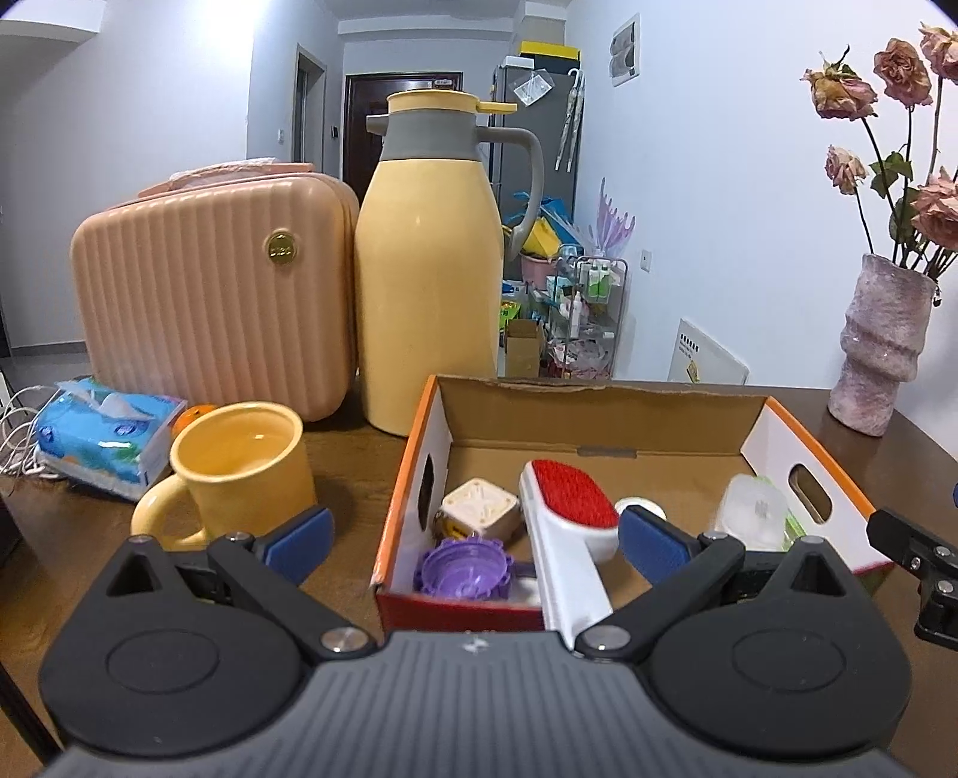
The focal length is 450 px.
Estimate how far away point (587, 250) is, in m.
2.465
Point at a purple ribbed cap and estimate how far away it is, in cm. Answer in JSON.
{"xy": [467, 566], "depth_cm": 23.6}
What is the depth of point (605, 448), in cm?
40.4
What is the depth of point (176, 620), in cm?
5.4
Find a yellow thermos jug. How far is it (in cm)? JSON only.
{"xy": [431, 276], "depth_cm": 36.0}
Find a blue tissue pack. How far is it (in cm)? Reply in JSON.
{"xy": [108, 437], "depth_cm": 27.2}
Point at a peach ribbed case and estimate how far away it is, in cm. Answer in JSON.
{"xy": [210, 300], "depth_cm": 33.9}
